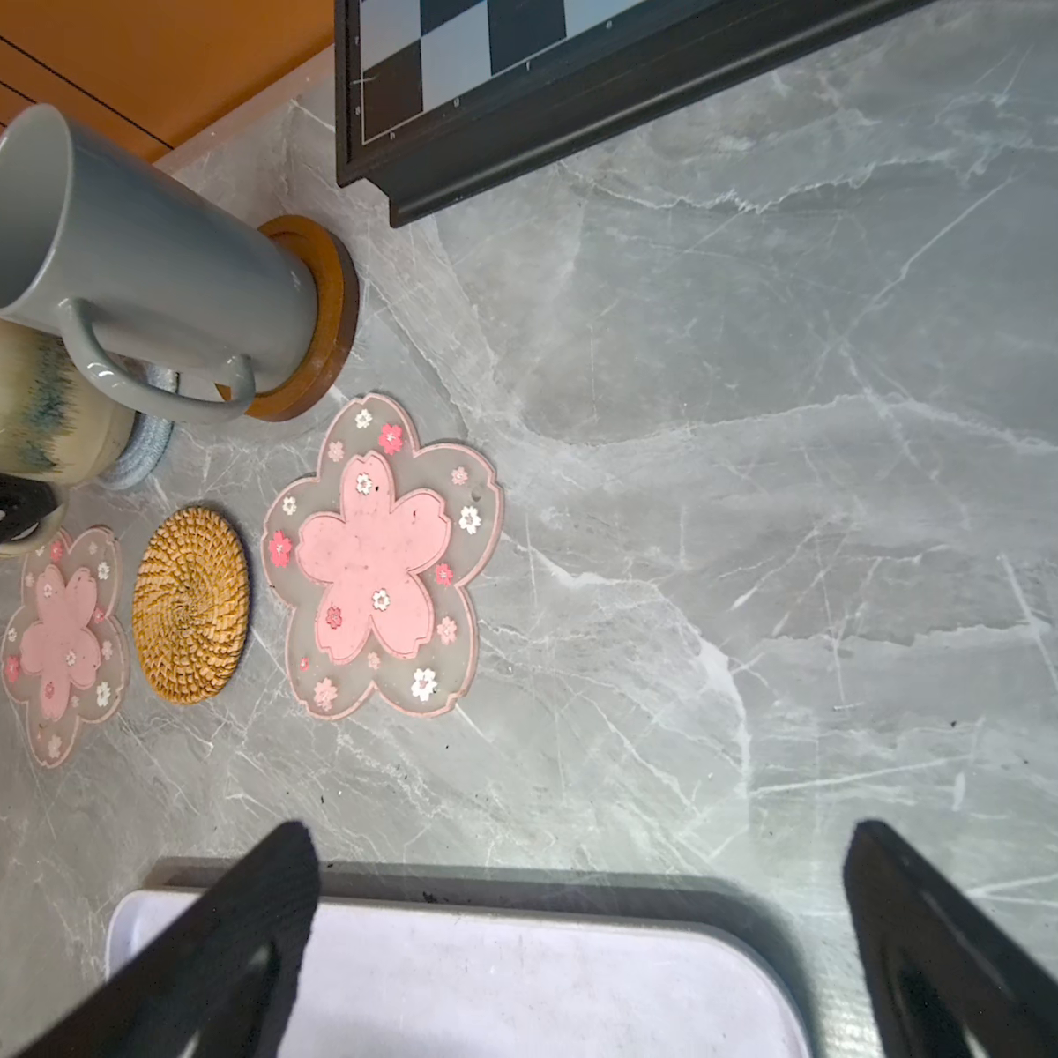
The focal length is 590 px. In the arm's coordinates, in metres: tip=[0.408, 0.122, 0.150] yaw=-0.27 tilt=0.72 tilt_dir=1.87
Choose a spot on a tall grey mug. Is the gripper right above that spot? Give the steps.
Tall grey mug: at (137, 267)
Spot straight below the gripper: (744, 712)
Error right in the image ≈ -0.221 m
Error up in the image ≈ 0.160 m
Image right, in the arm's axes = (cos(yaw), sin(yaw)) = (cos(-0.27), sin(-0.27)) = (0.964, -0.267)
Image up, in the arm's axes = (-sin(yaw), cos(yaw)) = (0.267, 0.964)
Move = error right * image right + error up * image up = -0.221 * (0.964, -0.267) + 0.160 * (0.267, 0.964) = (-0.170, 0.213) m
New position = tip + move = (0.408, 0.122) + (-0.170, 0.213) = (0.238, 0.335) m
Distance to move = sqrt((-0.170)^2 + 0.213^2) = 0.273 m
Lined up (within 0.02 m)? 0.273 >= 0.02, so no
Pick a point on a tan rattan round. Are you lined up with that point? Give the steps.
Tan rattan round: at (190, 606)
Spot straight below the gripper: (744, 712)
Error right in the image ≈ -0.316 m
Error up in the image ≈ 0.031 m
Image right, in the arm's axes = (cos(yaw), sin(yaw)) = (cos(-0.27), sin(-0.27)) = (0.964, -0.267)
Image up, in the arm's axes = (-sin(yaw), cos(yaw)) = (0.267, 0.964)
Move = error right * image right + error up * image up = -0.316 * (0.964, -0.267) + 0.031 * (0.267, 0.964) = (-0.296, 0.114) m
New position = tip + move = (0.408, 0.122) + (-0.296, 0.114) = (0.112, 0.236) m
Distance to move = sqrt((-0.296)^2 + 0.114^2) = 0.317 m
Lined up (within 0.02 m)? 0.317 >= 0.02, so no
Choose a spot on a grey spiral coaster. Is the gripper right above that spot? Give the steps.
Grey spiral coaster: at (145, 454)
Spot straight below the gripper: (744, 712)
Error right in the image ≈ -0.373 m
Error up in the image ≈ 0.120 m
Image right, in the arm's axes = (cos(yaw), sin(yaw)) = (cos(-0.27), sin(-0.27)) = (0.964, -0.267)
Image up, in the arm's axes = (-sin(yaw), cos(yaw)) = (0.267, 0.964)
Move = error right * image right + error up * image up = -0.373 * (0.964, -0.267) + 0.120 * (0.267, 0.964) = (-0.328, 0.215) m
New position = tip + move = (0.408, 0.122) + (-0.328, 0.215) = (0.080, 0.337) m
Distance to move = sqrt((-0.328)^2 + 0.215^2) = 0.392 m
Lined up (within 0.02 m)? 0.392 >= 0.02, so no
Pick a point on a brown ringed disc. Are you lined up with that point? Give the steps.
Brown ringed disc: at (326, 310)
Spot straight below the gripper: (744, 712)
Error right in the image ≈ -0.211 m
Error up in the image ≈ 0.177 m
Image right, in the arm's axes = (cos(yaw), sin(yaw)) = (cos(-0.27), sin(-0.27)) = (0.964, -0.267)
Image up, in the arm's axes = (-sin(yaw), cos(yaw)) = (0.267, 0.964)
Move = error right * image right + error up * image up = -0.211 * (0.964, -0.267) + 0.177 * (0.267, 0.964) = (-0.156, 0.227) m
New position = tip + move = (0.408, 0.122) + (-0.156, 0.227) = (0.252, 0.349) m
Distance to move = sqrt((-0.156)^2 + 0.227^2) = 0.275 m
Lined up (within 0.02 m)? 0.275 >= 0.02, so no
